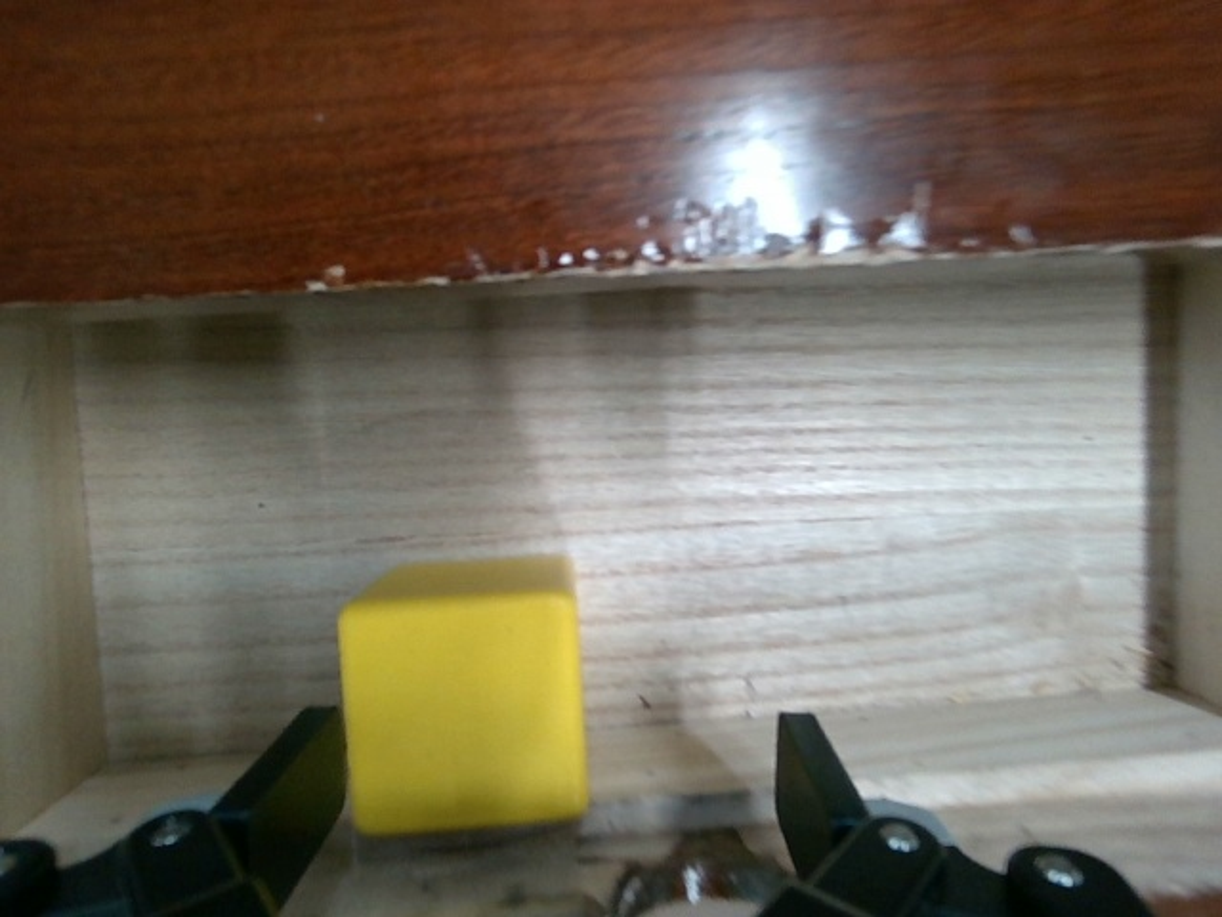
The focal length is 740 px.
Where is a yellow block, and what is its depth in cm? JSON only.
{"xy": [463, 694], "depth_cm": 15.1}
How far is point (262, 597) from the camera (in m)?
0.196
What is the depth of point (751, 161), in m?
0.115
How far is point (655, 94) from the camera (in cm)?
11.4
